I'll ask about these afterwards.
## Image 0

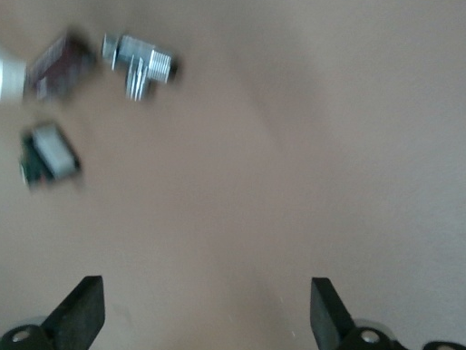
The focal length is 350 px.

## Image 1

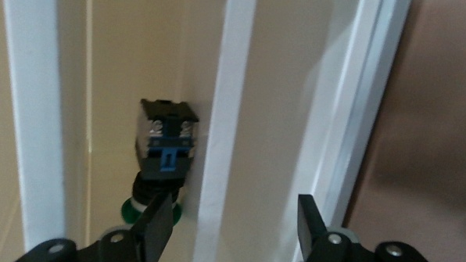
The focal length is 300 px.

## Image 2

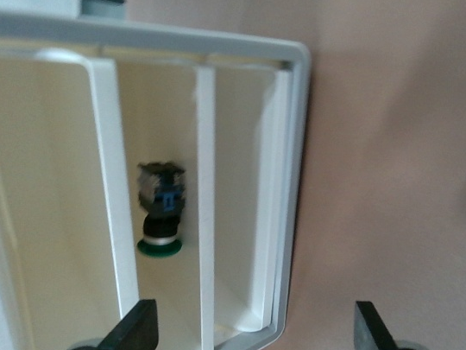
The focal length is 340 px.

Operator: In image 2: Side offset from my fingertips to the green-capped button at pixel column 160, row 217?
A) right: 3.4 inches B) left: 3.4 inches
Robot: B
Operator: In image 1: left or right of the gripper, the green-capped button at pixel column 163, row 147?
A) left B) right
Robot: A
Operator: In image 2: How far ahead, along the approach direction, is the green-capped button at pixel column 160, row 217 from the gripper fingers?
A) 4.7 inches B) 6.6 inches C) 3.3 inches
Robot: A
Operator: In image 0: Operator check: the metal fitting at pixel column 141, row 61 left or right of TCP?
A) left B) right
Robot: A
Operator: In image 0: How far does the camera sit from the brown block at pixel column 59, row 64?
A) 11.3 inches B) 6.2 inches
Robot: A
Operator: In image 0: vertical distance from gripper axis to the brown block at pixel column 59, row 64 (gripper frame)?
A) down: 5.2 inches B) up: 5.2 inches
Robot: B
